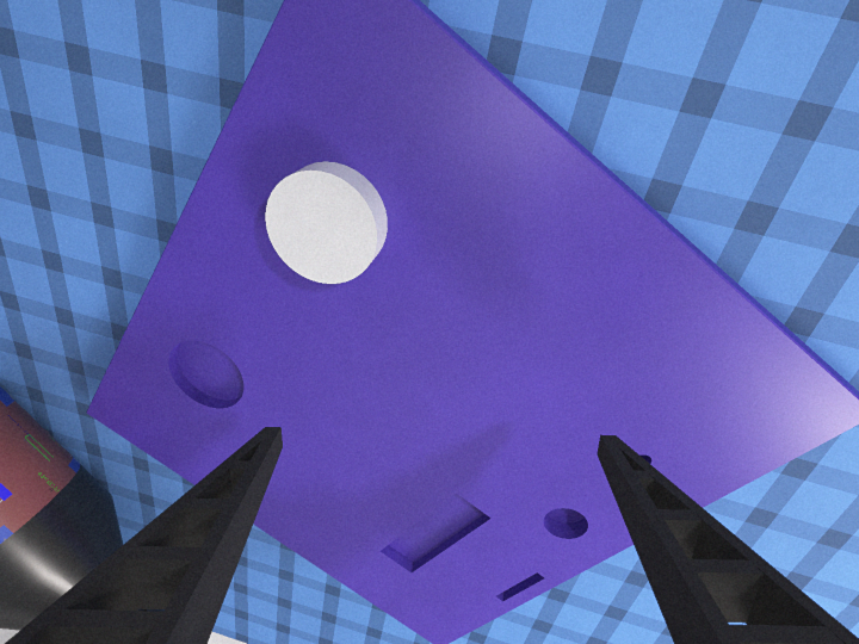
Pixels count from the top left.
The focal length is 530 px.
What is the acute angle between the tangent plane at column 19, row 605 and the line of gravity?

47°

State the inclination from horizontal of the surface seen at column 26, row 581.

50°

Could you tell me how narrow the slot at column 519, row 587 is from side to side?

0.4 centimetres

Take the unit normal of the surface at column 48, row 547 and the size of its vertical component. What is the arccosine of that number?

70°

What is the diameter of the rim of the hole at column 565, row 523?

1.6 centimetres

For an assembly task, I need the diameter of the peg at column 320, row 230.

3.4 centimetres

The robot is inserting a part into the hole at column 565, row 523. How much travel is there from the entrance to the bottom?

0.8 centimetres

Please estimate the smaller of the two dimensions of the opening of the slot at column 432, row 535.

1.8 centimetres

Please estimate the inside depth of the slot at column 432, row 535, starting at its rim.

0.5 centimetres

